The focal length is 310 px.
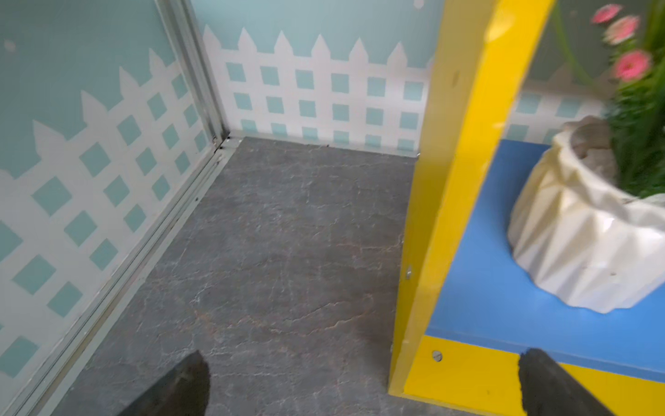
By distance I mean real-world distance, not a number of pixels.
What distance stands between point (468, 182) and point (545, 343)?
0.437 feet

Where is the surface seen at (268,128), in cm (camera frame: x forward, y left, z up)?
(59.0, 11.7, 14.2)

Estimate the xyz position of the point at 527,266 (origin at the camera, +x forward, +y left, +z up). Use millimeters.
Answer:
(199, -134, -37)

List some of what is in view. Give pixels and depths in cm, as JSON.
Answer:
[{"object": "end pink-flowered pot", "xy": [604, 236], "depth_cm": 14.8}]

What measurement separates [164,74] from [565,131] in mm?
522

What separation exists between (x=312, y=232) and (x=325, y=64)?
252 millimetres

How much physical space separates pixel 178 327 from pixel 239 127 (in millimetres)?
370

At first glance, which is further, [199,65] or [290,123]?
[290,123]

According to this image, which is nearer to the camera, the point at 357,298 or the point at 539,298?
the point at 539,298

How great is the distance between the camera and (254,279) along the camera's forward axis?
0.373 metres

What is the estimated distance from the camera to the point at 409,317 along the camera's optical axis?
0.178m

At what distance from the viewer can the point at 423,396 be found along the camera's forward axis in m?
0.273

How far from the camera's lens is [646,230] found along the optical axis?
0.454ft

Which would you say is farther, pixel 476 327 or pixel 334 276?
pixel 334 276

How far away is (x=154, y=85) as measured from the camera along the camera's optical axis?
470 millimetres

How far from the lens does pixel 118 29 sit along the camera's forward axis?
0.402m

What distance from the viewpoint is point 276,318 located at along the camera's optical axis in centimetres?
34.0

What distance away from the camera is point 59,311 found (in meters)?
0.381
